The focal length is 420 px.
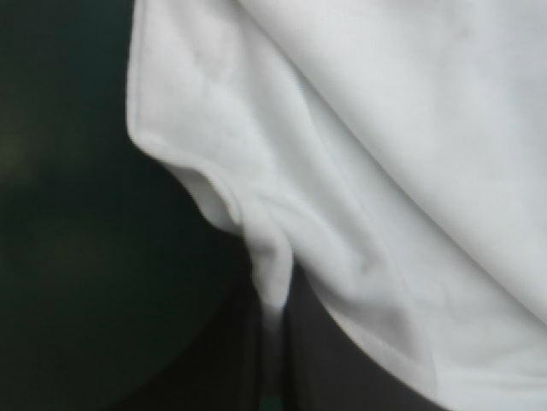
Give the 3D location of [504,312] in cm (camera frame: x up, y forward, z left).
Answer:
(-4.2, 14.0, -7.7)

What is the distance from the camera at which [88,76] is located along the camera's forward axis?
0.335 feet

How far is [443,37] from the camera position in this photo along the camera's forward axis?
11.5 cm

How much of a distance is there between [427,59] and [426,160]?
0.028 meters

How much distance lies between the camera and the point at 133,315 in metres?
0.127

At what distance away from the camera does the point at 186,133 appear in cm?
11.0

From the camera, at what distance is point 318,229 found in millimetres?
120

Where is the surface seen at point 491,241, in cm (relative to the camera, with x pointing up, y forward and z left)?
(-1.8, 13.0, -6.7)

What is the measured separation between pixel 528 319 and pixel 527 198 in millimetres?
43

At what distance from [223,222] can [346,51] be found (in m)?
0.057

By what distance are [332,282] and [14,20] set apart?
10.3cm

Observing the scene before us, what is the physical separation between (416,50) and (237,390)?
96mm

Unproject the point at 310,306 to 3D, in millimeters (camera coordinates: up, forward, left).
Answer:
(-27, 92, -9)

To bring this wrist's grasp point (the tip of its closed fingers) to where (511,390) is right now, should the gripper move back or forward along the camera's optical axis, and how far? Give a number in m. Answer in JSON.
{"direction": "forward", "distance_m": 0.030}

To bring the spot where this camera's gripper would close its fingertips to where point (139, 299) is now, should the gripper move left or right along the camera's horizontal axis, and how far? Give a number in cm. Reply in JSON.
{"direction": "left", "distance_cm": 4.0}

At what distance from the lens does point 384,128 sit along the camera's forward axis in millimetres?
116

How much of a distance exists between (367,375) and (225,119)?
7.0 cm

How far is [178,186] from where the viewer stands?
0.115 meters

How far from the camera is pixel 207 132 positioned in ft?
0.365

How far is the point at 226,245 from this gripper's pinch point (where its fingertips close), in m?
0.020

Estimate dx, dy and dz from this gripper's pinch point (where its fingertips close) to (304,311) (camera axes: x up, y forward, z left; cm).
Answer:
(0.5, -3.0, -0.6)

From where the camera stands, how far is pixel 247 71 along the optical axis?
0.110 meters
